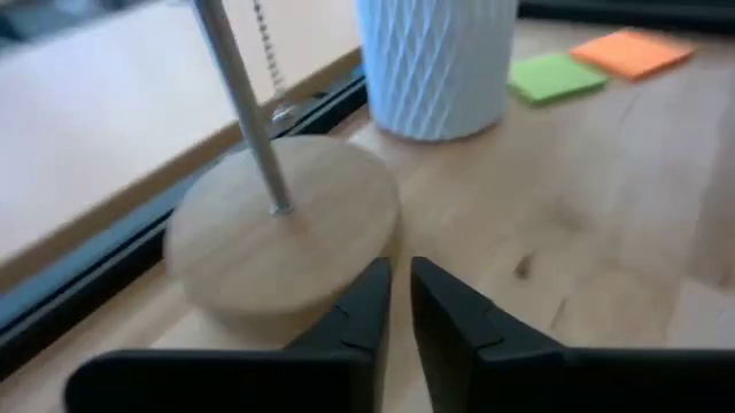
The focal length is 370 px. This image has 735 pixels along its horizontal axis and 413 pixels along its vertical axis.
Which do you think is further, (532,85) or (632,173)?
(532,85)

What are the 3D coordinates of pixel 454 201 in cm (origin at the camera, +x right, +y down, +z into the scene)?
(5.9, -0.6, 26.1)

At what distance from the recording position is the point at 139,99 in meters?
0.50

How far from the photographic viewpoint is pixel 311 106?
358mm

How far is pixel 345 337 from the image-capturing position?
61 millimetres

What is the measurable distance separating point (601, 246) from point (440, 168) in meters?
0.12

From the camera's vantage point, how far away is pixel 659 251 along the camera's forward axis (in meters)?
0.21

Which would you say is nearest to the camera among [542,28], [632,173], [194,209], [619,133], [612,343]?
[612,343]

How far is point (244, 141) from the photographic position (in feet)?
1.40

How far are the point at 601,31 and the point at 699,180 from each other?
0.846ft

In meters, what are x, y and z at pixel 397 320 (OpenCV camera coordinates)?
(0.015, 0.060, 0.201)

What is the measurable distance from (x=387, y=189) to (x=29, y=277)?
320mm

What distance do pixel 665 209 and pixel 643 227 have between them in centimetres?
2.4

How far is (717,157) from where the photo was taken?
0.26 meters

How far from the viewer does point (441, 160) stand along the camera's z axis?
29.5 centimetres

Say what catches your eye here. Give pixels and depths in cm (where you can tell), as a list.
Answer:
- bead chain [268, 57]
- wooden disc [281, 235]: 20.9 cm
- thin metal rod [245, 109]: 17.3 cm

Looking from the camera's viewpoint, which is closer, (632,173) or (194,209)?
(194,209)

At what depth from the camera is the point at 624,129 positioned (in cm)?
29.3
